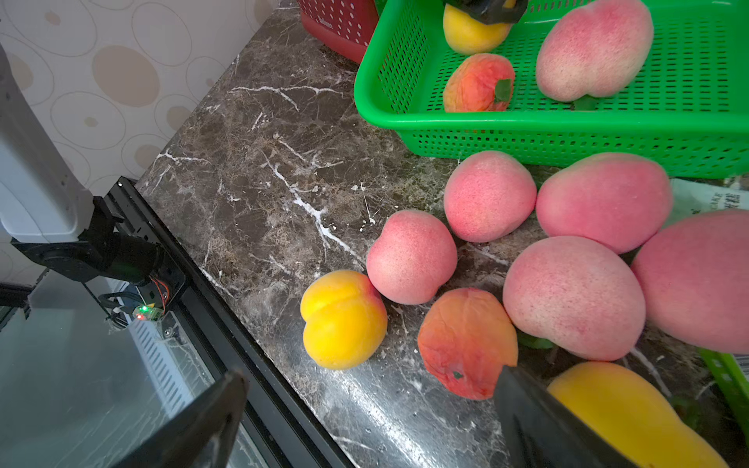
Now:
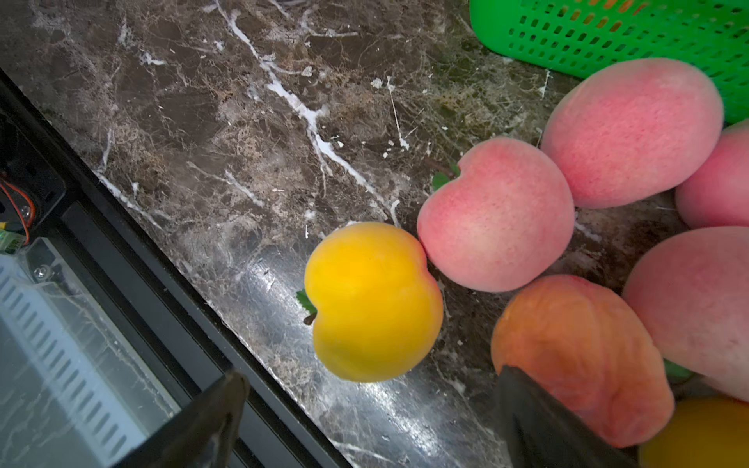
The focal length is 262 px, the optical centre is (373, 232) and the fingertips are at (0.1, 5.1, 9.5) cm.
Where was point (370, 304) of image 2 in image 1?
[328, 312]
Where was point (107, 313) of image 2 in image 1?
[200, 354]
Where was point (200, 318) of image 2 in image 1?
[251, 352]
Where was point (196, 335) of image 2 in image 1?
[249, 364]
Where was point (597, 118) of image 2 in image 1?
[453, 189]
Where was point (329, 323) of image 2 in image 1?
[309, 327]
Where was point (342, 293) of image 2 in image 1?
[315, 308]
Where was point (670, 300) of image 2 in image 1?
[509, 290]
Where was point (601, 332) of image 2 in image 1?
[462, 314]
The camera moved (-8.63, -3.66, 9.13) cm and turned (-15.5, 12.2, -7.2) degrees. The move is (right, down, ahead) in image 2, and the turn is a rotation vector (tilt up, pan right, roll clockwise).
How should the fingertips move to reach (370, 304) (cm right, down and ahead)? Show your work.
Match in image 1: (328, 312)
Lens distortion: small
With the camera's turn undone = (328, 312) rotated by (15.5, -12.2, 7.2) degrees = (265, 231)
Parallax in x = 265 − 370 = -105 px
Pixels from centre = 265 − 373 = -108 px
Depth = (focal length × move right − pixels from centre × move ahead) / parallax = (262 × (-8.63) − (-108) × 9.13) / (-105) = (-2261.06 − (-986.04)) / (-105) = -1275.02 / (-105) = 12.1 cm
Right of the camera ≈ -0.1 cm
Down from the camera ≈ 3.1 cm
Offset = (right, down, depth) − fingertips = (-0.1, 3.1, 12.1) − (0.1, 5.1, 9.5) = (-0.2, -2.0, 2.6) cm
If I closed now, would that point be between the fingertips? no
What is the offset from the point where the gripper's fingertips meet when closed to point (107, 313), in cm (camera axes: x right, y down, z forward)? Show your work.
Match in image 1: (200, 354)
Lens distortion: small, but non-square pixels can throw off triangulation
Estimated depth ≈ 21.7 cm
Right of the camera ≈ -22.1 cm
Down from the camera ≈ 6.3 cm
Offset = (right, down, depth) − fingertips = (-22.1, 6.3, 21.7) − (0.1, 5.1, 9.5) = (-22.2, 1.2, 12.2) cm
If I closed now, would that point be between the fingertips? no
